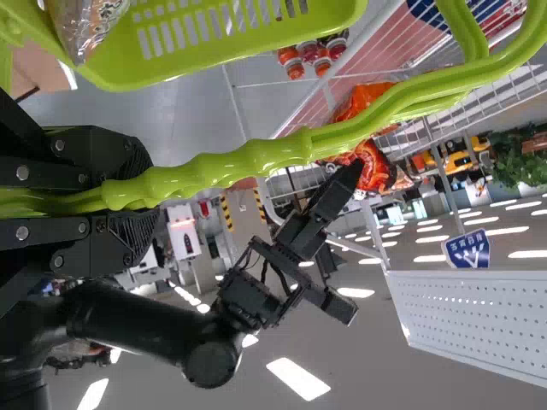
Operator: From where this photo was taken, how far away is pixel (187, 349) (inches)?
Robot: 16.4 in
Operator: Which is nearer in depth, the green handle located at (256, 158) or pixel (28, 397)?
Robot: the green handle located at (256, 158)
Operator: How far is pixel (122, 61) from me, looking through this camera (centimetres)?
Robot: 30.6 cm
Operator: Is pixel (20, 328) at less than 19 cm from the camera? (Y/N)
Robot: N
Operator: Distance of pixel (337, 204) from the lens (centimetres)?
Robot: 42.8 cm
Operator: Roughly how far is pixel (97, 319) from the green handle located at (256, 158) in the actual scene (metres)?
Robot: 0.412 m
